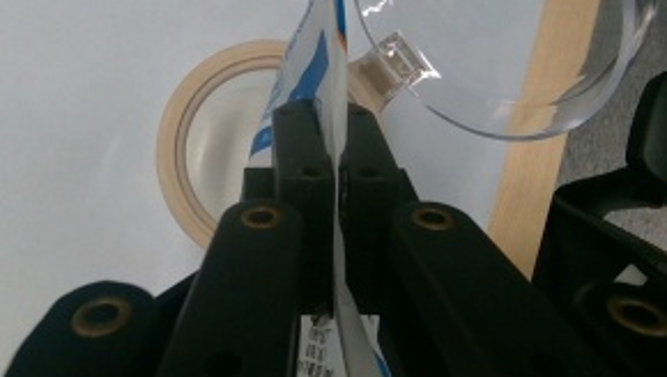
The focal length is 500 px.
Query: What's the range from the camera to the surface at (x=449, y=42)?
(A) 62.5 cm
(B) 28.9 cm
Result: (B) 28.9 cm
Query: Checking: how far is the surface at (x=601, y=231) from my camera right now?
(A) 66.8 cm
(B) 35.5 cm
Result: (B) 35.5 cm
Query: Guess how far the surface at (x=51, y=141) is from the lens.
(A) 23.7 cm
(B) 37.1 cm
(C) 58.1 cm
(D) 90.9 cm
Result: (A) 23.7 cm
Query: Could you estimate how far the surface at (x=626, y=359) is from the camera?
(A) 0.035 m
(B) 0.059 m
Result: (B) 0.059 m
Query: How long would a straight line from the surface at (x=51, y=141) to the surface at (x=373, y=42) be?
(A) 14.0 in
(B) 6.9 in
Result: (B) 6.9 in
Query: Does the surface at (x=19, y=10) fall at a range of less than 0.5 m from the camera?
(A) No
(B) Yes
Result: (B) Yes
